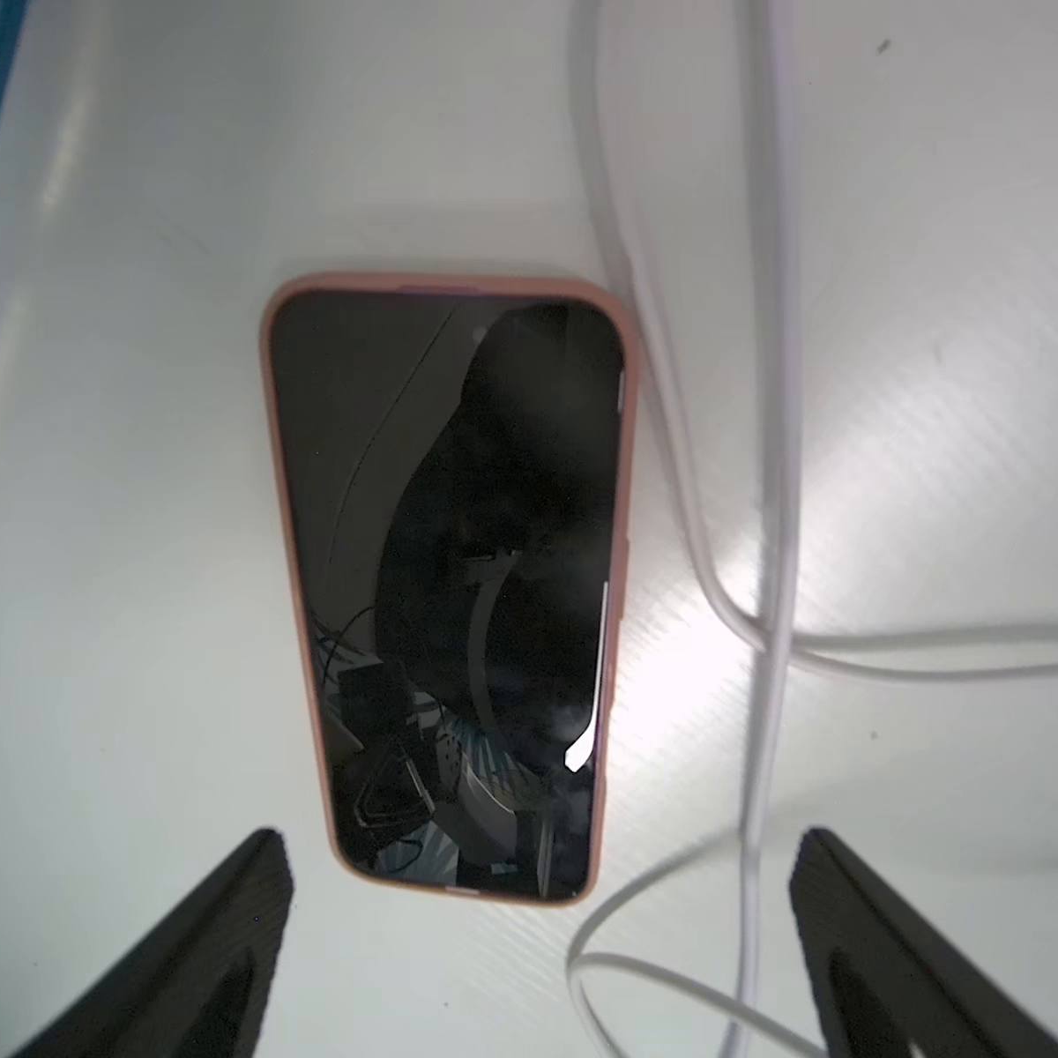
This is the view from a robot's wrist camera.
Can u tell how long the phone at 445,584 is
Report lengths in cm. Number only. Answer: 15.3
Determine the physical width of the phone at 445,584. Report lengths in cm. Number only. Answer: 7.8
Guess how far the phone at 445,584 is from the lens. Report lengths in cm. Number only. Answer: 13.8
